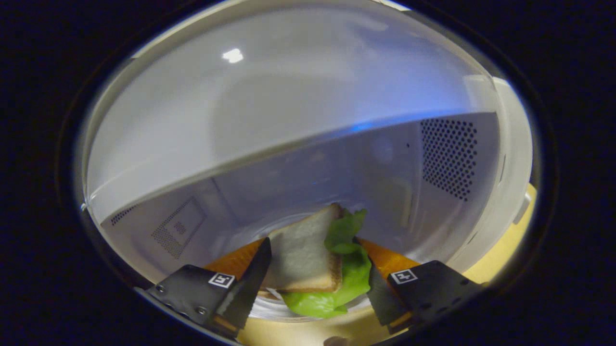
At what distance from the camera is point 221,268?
0.240ft

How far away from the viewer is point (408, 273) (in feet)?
0.191

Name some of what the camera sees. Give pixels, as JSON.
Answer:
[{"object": "microwave oven", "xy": [336, 158]}]
